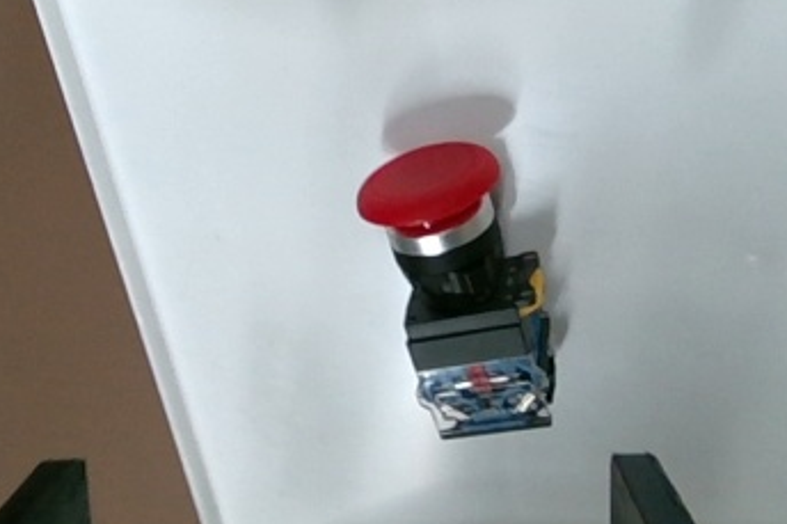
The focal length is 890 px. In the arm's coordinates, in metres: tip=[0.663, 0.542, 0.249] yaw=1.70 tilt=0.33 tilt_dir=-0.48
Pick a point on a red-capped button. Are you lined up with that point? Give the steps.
Red-capped button: at (435, 186)
Where the gripper would land: (416, 275)
Error right in the image ≈ 0.005 m
Error up in the image ≈ 0.024 m
Image right, in the arm's axes = (cos(yaw), sin(yaw)) = (cos(1.70), sin(1.70)) = (-0.129, 0.992)
Image up, in the arm's axes = (-sin(yaw), cos(yaw)) = (-0.992, -0.129)
Move = error right × image right + error up × image up = 0.005 × (-0.129, 0.992) + 0.024 × (-0.992, -0.129) = (-0.024, 0.002) m
New position = tip + move = (0.663, 0.542) + (-0.024, 0.002) = (0.639, 0.544) m
Length of the move = √((-0.024)² + 0.002²) = 0.024 m
Lined up (within 0.02 m)? 0.024 ≥ 0.02, so no
